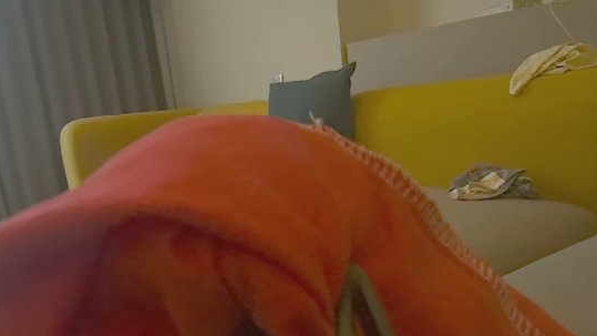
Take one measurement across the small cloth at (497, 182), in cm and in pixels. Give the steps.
True size: about 18.7 cm
Edge pixels: (452, 182), (531, 182)
Apparent size = 531 - 452 = 79 px
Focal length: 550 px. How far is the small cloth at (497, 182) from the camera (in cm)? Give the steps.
Distance = focal length * true size / apparent size = 550 * 18.7 / 79 = 130.2 cm
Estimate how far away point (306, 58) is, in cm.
251.8
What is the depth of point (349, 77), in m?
1.924
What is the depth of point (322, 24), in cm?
239.3
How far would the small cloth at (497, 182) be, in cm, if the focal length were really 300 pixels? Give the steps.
Distance = focal length * true size / apparent size = 300 * 18.7 / 79 = 71.0 cm
